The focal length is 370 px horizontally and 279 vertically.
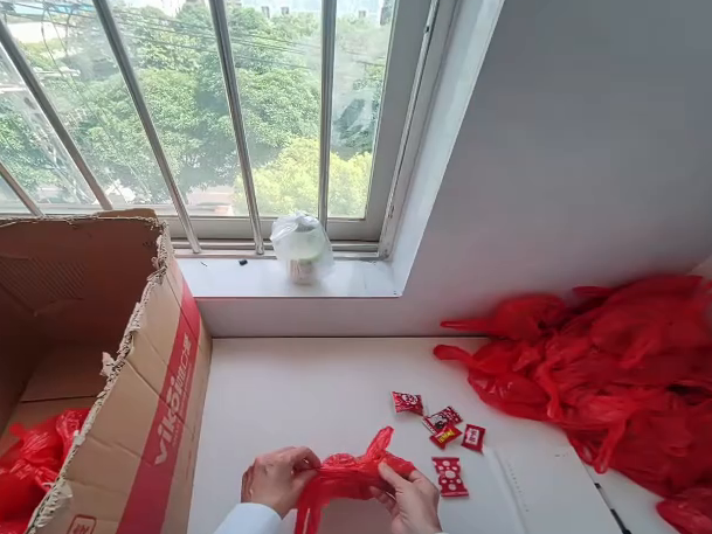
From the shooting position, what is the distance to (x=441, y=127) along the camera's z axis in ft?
1.916

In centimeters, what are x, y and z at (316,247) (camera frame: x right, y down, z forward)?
(-6.9, -4.1, 66.3)

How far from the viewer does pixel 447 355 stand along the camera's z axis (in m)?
0.751

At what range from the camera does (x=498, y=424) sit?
0.626 m

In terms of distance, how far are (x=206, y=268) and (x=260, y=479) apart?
0.541 metres

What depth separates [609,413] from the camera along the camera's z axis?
60.7 cm

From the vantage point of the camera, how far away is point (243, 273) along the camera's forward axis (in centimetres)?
74.2

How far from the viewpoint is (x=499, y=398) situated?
64.4 centimetres

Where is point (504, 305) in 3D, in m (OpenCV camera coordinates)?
(0.284, 0.100, 0.722)

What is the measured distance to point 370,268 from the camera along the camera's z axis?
783 mm

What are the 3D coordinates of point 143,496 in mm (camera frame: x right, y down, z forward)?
(-217, 307, 310)

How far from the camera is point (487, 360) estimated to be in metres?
0.678

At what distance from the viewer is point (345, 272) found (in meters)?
0.778
